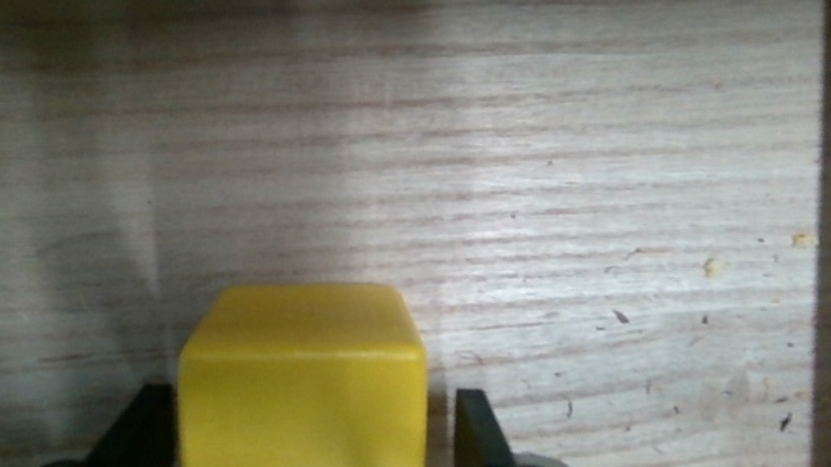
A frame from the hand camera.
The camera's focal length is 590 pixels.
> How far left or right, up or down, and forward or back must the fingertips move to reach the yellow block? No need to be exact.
Left by 0.00 m, up by 0.03 m and back by 0.05 m
